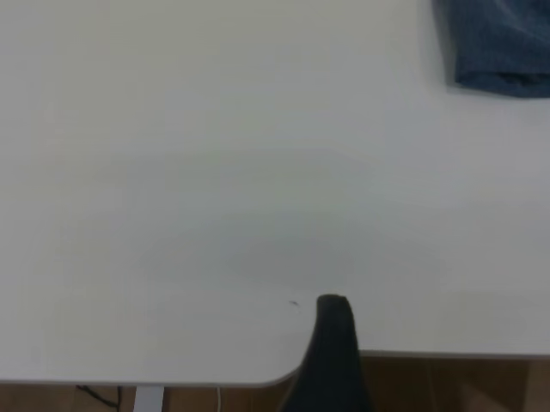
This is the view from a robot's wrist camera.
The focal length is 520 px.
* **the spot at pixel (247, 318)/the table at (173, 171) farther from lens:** the table at (173, 171)
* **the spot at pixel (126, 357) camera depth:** 36.3 centimetres
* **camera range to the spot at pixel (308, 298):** 38.4 centimetres
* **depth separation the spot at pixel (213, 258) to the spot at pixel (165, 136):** 6.8 centimetres
